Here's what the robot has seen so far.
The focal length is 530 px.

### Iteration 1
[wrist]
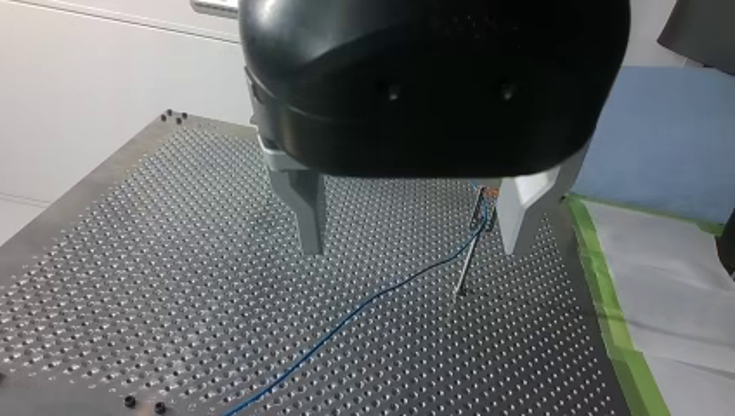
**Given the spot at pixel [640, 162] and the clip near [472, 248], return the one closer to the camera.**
The clip near [472, 248].

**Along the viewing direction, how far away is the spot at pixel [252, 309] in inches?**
~25.4 inches.


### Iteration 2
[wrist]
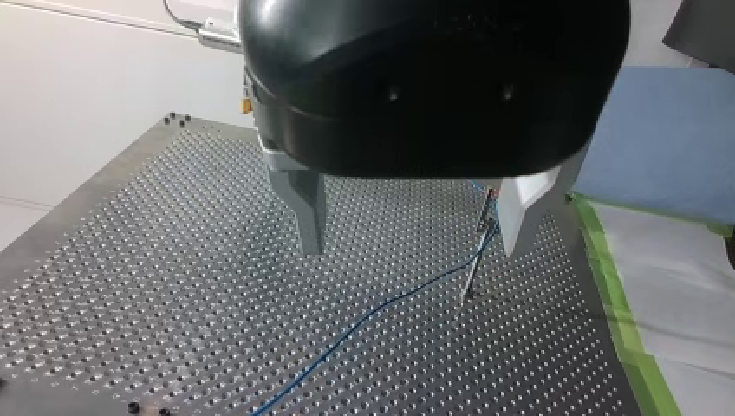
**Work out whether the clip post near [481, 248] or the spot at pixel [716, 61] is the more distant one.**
The spot at pixel [716, 61].

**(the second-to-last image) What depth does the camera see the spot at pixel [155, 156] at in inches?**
~35.8 inches.


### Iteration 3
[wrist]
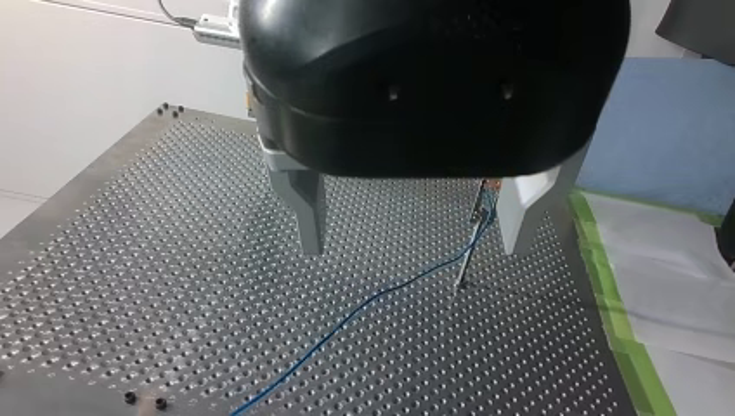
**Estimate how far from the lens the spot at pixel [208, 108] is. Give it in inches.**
~61.4 inches.


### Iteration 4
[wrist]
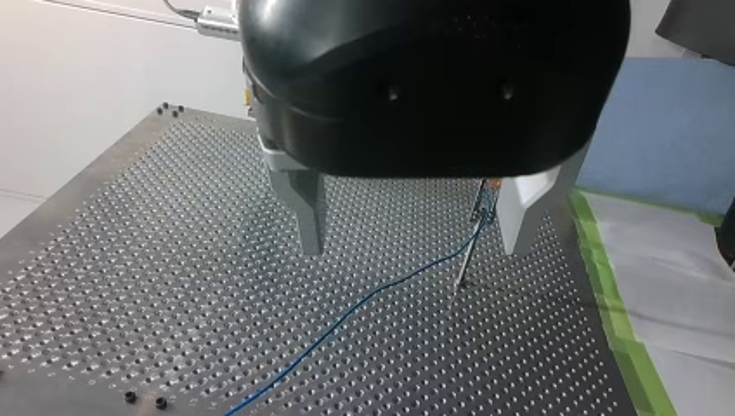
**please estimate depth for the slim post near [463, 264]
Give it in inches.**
~28.3 inches.

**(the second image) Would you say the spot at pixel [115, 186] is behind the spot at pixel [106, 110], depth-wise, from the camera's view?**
Nope.

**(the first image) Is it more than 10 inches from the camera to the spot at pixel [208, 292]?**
Yep.

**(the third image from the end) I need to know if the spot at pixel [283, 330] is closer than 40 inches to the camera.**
Yep.

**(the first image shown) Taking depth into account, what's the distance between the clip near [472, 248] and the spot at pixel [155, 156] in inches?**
~22.3 inches.

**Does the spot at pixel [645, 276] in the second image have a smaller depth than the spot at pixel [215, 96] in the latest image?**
Yep.

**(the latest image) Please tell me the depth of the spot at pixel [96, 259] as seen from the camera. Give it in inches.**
~26.0 inches.

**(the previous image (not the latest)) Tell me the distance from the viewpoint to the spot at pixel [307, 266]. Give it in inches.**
~28.2 inches.

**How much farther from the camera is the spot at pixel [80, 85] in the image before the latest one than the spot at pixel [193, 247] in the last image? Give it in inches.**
33.3 inches.

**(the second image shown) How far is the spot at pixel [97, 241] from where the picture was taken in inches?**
~27.5 inches.

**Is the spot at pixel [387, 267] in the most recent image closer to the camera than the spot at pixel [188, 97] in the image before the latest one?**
Yep.

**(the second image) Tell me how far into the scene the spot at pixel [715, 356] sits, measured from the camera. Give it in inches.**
~28.2 inches.

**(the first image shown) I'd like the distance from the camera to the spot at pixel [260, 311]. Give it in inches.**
~25.3 inches.

